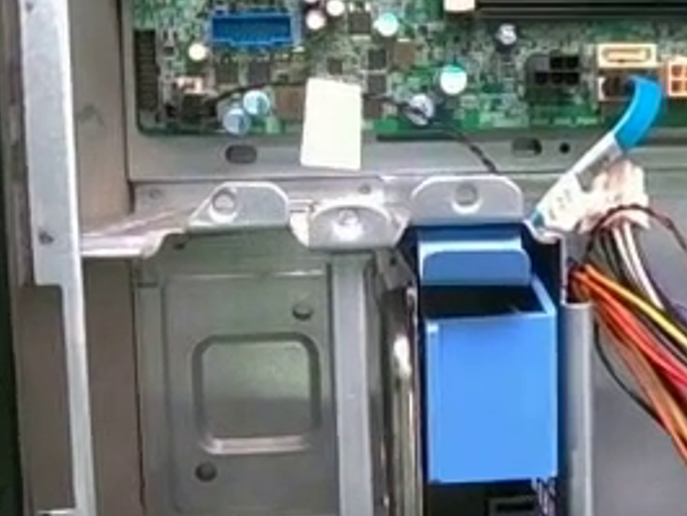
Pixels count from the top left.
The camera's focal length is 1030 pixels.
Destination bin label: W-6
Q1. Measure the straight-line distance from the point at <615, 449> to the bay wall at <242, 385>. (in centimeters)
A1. 12.0

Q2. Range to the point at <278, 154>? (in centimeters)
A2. 30.6

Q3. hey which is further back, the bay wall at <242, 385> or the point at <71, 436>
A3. bay wall at <242, 385>

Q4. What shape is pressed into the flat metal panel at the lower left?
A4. A rounded square outline

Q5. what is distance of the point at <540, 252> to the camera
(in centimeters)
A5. 17.3

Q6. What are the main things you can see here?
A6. A green circuit board, a metal frame, a blue plastic holder, a blue-ended cable and a bundle of coloured wires.

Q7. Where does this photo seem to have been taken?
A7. Inside an open computer case

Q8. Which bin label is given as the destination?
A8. W-6

